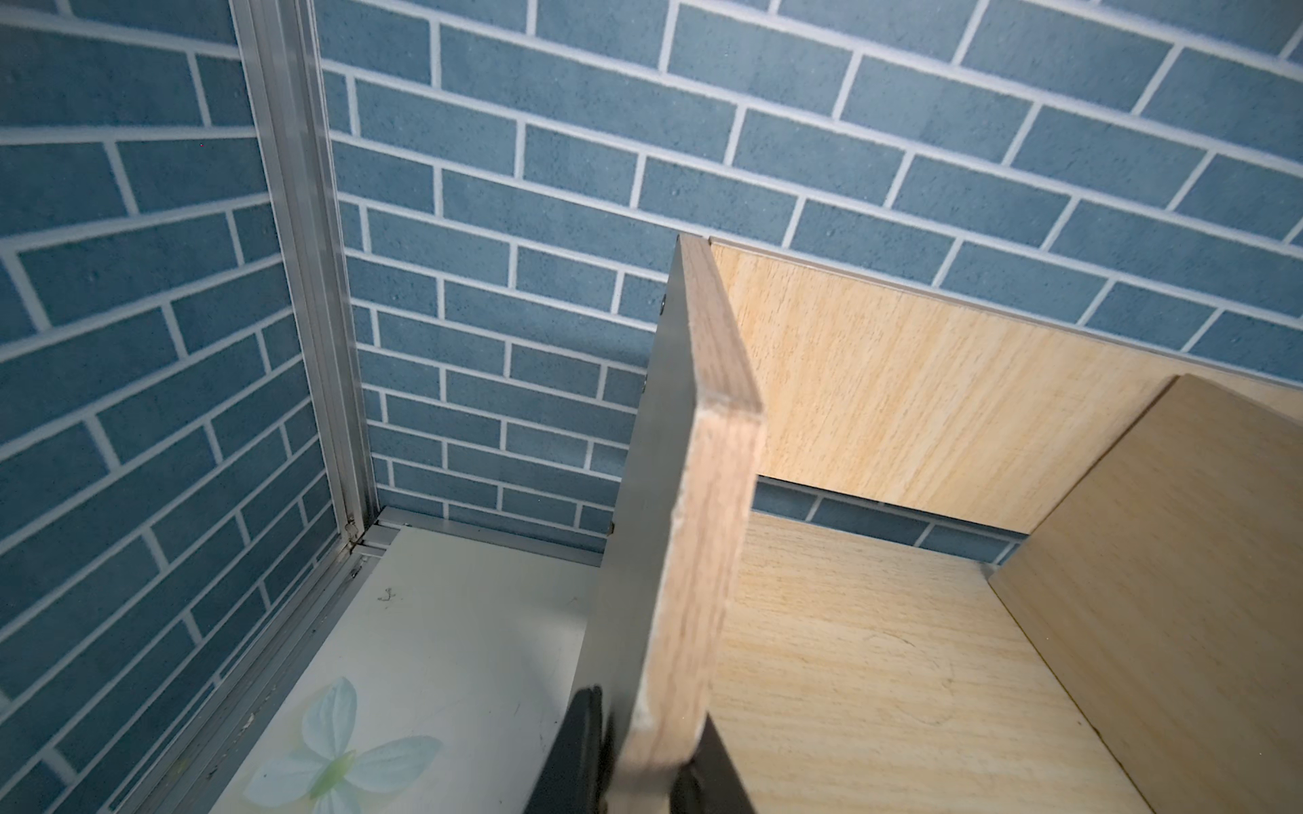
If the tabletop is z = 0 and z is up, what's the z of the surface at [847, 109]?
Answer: 429 mm
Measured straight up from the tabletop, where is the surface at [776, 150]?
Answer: 398 mm
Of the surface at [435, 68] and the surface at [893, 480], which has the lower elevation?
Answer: the surface at [893, 480]
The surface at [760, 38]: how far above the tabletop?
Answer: 454 mm
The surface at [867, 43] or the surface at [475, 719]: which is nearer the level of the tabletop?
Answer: the surface at [475, 719]
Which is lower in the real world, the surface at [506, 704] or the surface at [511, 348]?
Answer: the surface at [506, 704]
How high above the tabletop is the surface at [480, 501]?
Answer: 16 mm
